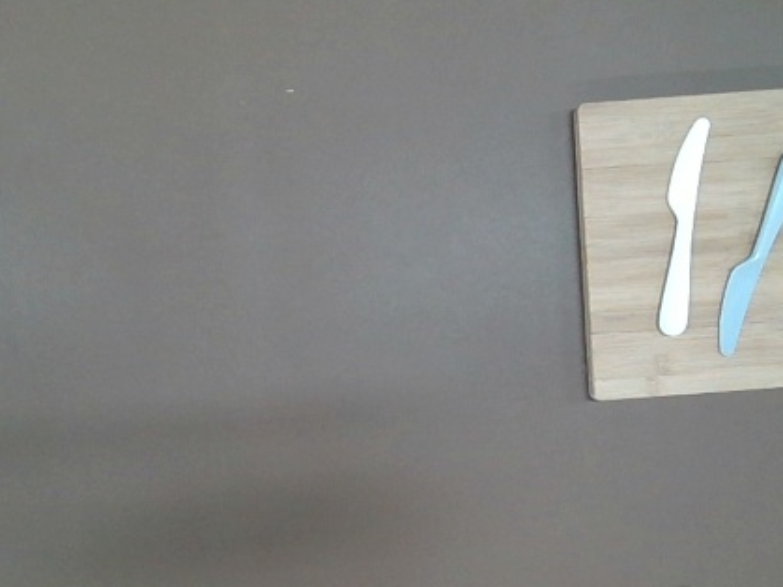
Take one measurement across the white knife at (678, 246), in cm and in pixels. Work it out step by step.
Physical span ≈ 16.9 cm
Edge pixels: (669, 335), (692, 125)
Span in the image = √((692 - 669)² + (335 - 125)²) = 211 px
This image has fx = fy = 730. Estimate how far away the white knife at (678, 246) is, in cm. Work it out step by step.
Distance from the camera = focal length × physical span / span in the image = 730 × 16.9 / 211 = 58.5 cm
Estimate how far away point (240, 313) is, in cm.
59.7
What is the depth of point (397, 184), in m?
0.59
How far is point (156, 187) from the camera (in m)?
0.59
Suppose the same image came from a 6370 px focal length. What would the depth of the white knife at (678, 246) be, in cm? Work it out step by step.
Distance from the camera = focal length × physical span / span in the image = 6370 × 16.9 / 211 = 510.2 cm
